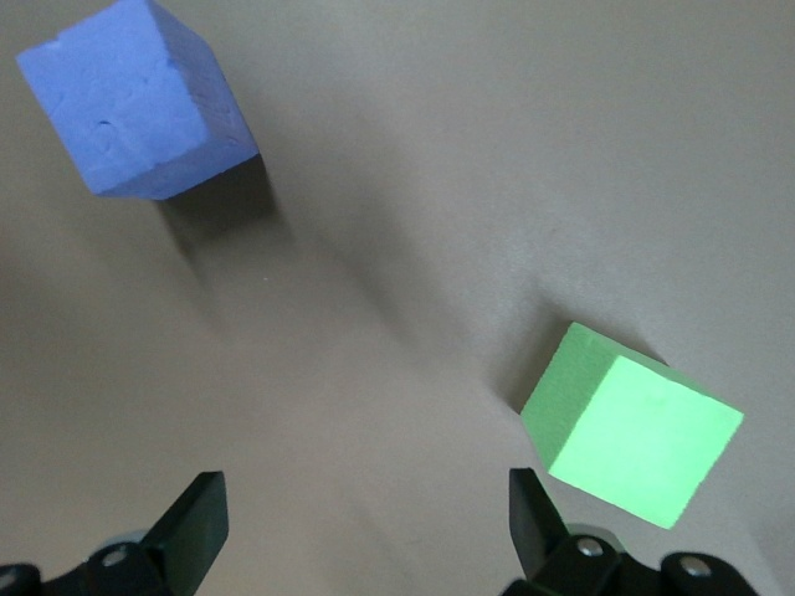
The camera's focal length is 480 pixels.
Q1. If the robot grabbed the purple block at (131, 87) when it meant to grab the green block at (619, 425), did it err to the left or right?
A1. left

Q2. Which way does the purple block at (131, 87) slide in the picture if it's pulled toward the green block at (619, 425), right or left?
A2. right

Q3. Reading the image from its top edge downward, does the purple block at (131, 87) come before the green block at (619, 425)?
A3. yes

